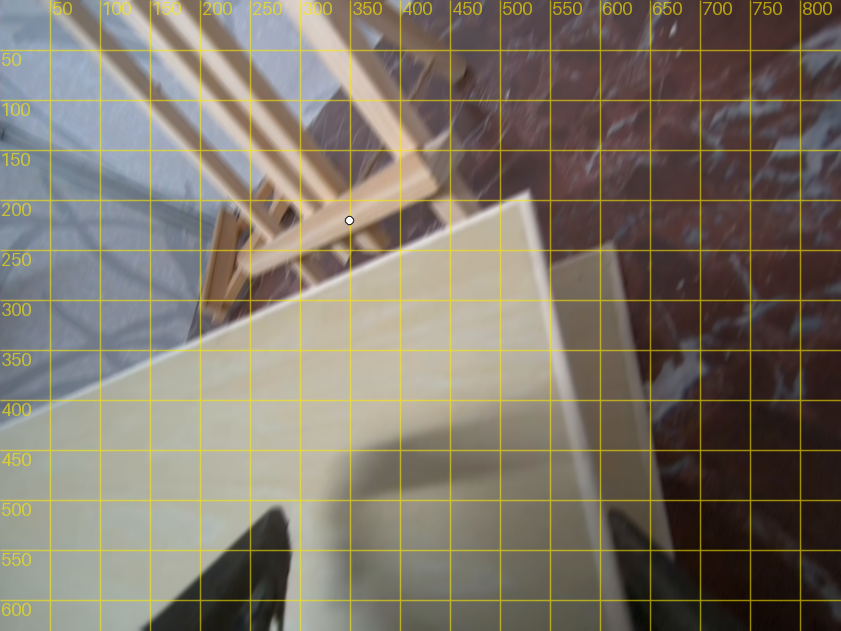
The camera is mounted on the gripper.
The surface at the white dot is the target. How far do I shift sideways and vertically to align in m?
left 0.043 meters, up 0.053 meters
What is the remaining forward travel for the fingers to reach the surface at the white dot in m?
approximately 0.104 meters
